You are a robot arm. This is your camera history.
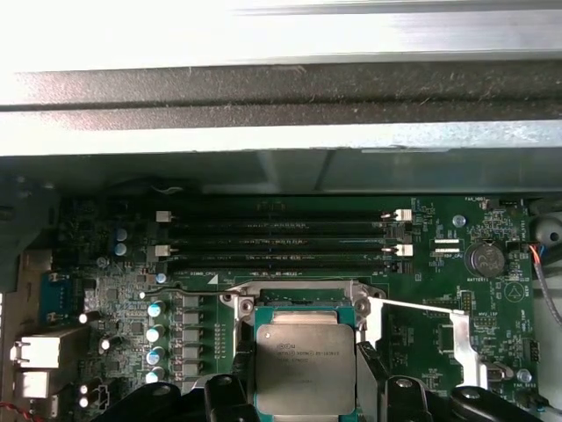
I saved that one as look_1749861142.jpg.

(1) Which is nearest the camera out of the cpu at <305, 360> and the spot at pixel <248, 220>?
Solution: the cpu at <305, 360>
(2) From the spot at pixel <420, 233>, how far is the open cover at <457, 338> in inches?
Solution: 2.8 inches
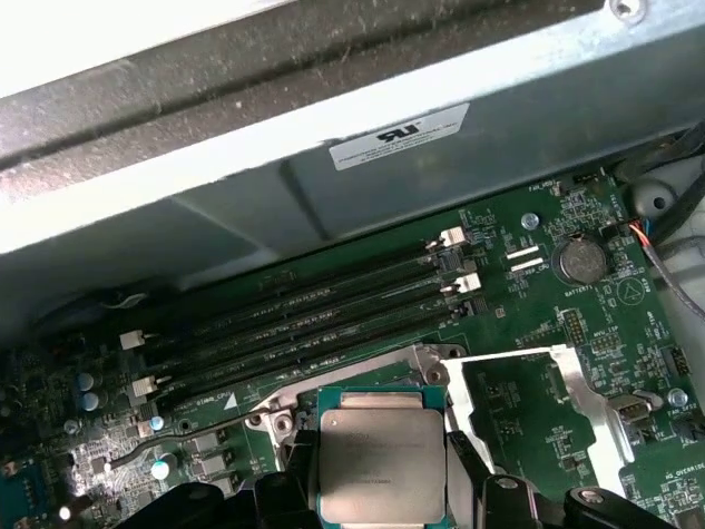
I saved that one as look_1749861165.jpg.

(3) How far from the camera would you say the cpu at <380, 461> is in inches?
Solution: 5.7 inches
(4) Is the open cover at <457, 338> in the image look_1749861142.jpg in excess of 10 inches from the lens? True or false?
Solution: false
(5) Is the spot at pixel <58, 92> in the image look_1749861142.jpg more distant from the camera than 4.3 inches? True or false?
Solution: false
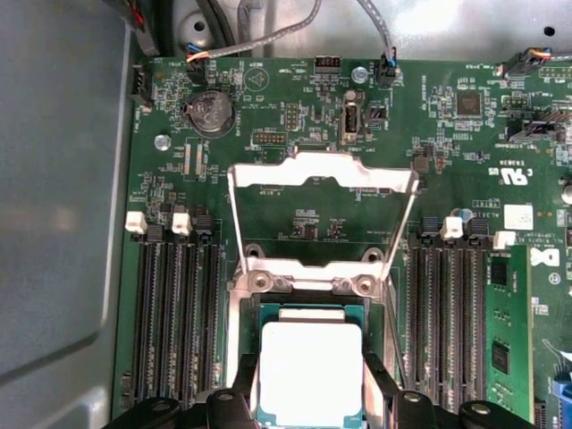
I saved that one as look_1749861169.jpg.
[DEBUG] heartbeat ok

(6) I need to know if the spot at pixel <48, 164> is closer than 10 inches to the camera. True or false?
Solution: true
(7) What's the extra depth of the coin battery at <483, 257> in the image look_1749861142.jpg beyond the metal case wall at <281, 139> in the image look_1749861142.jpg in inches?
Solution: 5.3 inches
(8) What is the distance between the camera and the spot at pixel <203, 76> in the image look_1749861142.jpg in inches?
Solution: 2.9 inches
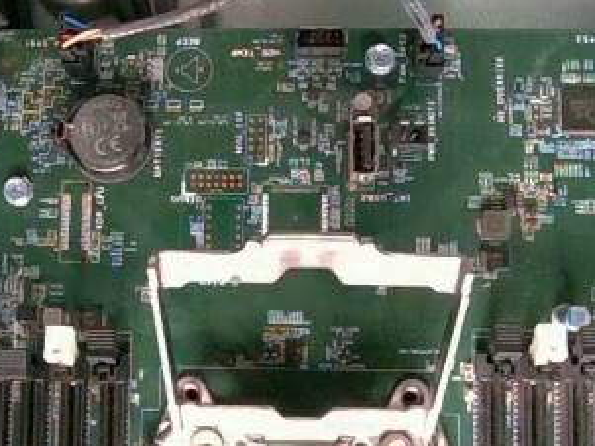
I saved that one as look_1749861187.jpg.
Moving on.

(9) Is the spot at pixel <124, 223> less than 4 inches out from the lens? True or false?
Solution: false
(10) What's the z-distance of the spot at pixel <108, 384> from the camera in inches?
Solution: 7.4 inches
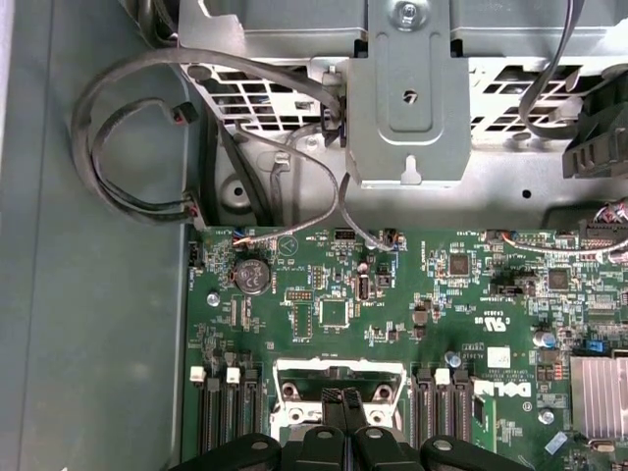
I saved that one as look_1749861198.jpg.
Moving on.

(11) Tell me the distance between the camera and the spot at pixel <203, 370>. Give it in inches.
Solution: 8.5 inches
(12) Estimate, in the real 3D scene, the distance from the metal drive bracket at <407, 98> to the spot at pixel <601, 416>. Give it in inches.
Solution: 8.1 inches
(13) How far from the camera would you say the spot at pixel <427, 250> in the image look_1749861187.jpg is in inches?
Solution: 7.9 inches
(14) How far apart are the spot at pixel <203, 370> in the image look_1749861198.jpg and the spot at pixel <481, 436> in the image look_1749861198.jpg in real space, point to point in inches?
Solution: 6.1 inches
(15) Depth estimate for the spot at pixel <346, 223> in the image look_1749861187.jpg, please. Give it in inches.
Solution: 7.9 inches
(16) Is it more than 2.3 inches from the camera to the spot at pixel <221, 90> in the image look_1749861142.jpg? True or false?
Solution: true
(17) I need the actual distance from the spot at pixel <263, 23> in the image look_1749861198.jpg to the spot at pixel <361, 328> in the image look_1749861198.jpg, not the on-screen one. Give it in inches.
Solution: 6.5 inches
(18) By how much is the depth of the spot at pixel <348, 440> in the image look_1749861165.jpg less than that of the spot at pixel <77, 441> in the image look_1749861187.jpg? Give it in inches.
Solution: 1.6 inches
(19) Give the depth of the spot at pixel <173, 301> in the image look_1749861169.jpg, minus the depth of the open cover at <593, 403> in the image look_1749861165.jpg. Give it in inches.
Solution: 0.9 inches
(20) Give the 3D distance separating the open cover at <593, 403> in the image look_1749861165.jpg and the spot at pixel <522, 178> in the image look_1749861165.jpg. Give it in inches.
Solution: 4.0 inches
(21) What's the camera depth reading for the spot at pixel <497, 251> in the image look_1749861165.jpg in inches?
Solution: 7.9 inches
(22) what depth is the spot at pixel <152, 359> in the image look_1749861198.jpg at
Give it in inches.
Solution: 7.7 inches
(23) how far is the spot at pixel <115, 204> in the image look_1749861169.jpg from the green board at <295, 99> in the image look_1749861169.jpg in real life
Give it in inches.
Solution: 3.9 inches
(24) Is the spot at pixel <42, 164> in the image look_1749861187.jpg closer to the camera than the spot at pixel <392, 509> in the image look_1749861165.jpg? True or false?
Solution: false
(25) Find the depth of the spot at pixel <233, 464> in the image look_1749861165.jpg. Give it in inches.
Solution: 7.7 inches
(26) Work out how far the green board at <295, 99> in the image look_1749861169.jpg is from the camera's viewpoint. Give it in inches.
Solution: 6.7 inches
